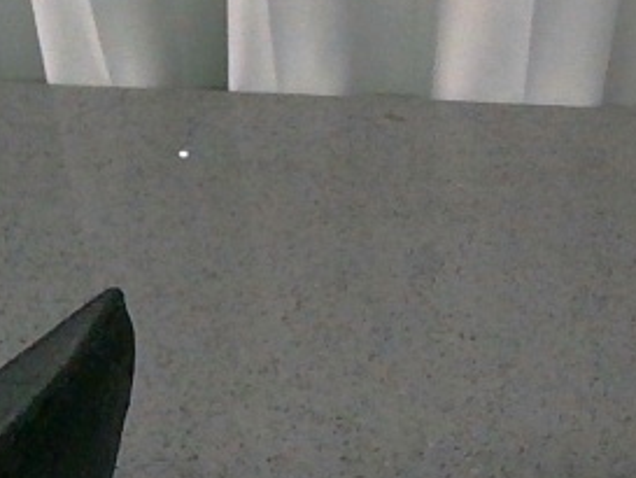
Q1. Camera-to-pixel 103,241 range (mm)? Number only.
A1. 555

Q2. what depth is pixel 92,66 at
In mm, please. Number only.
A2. 689

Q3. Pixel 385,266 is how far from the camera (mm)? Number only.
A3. 529

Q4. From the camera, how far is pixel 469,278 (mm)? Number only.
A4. 516

